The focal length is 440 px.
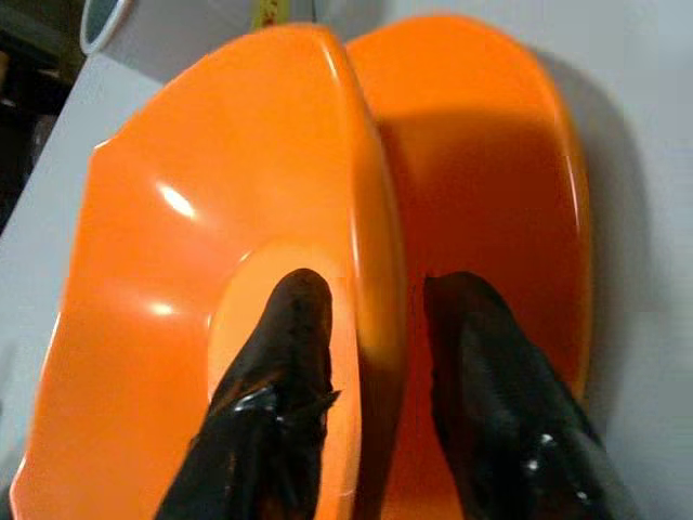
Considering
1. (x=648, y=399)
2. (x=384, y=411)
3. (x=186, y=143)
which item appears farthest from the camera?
(x=186, y=143)

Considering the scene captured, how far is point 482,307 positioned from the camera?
75mm

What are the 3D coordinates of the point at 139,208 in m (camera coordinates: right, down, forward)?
(-0.092, -0.021, 0.195)

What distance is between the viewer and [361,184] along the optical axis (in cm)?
8.1

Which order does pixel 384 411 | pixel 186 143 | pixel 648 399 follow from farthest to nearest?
pixel 186 143 → pixel 648 399 → pixel 384 411

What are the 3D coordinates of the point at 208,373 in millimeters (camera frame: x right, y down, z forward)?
(-62, 52, 198)

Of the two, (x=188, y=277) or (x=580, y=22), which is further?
(x=188, y=277)

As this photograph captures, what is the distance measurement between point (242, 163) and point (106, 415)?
0.126 m

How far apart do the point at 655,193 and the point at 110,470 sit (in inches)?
8.63

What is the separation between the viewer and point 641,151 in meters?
0.115

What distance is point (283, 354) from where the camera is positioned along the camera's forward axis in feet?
0.226

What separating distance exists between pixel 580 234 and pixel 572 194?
11 mm

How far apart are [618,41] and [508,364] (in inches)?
4.43

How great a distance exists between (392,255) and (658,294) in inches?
2.80

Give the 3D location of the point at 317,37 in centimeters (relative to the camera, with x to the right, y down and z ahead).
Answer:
(-0.7, -5.1, 10.3)

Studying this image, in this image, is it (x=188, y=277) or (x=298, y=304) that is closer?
(x=298, y=304)

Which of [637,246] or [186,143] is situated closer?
[637,246]

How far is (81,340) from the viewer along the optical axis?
19.6 centimetres

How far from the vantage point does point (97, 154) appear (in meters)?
0.190

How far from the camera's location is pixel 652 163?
0.369 ft

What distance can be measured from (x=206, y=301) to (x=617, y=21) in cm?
18.3

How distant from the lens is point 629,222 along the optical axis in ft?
0.365

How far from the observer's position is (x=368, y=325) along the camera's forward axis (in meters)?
0.075
